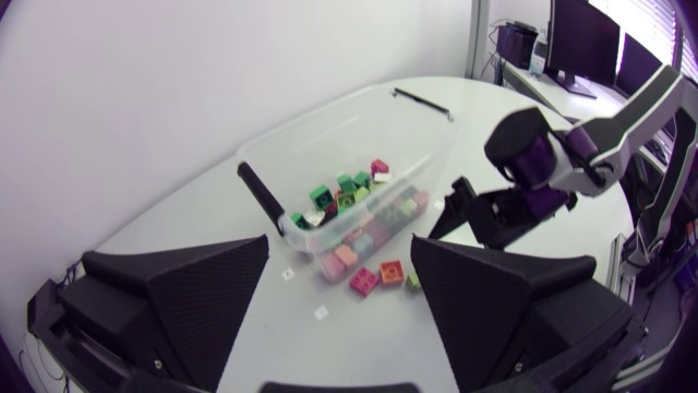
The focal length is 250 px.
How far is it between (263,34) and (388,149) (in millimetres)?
411

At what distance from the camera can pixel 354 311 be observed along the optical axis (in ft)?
1.03

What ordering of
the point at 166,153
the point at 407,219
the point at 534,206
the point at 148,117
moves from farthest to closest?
1. the point at 166,153
2. the point at 148,117
3. the point at 407,219
4. the point at 534,206

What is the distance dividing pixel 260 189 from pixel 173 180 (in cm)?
44.6

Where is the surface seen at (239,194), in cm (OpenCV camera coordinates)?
(-21.6, 3.6, 50.6)

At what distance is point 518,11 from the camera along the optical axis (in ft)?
3.59

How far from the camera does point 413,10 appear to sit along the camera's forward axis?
77.8 centimetres

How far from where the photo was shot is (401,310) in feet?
1.01

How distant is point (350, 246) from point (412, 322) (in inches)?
5.83

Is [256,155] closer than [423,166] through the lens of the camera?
No

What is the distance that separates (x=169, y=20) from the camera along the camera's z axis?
1.136 ft

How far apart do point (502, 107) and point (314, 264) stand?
0.77m

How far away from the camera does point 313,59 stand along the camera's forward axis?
2.111 ft

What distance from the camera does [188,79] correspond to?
45.0 centimetres

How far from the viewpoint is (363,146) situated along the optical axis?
44.9 centimetres

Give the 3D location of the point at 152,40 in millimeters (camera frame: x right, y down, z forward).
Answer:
(-388, -285, 344)

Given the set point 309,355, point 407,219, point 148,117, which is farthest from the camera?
point 148,117

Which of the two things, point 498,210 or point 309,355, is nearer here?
point 498,210

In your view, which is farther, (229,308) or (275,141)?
(275,141)

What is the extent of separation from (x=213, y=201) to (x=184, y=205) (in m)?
0.08

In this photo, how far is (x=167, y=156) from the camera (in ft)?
1.63

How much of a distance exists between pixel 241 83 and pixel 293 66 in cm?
15.4

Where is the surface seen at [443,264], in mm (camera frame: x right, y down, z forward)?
(36, 30, 77)
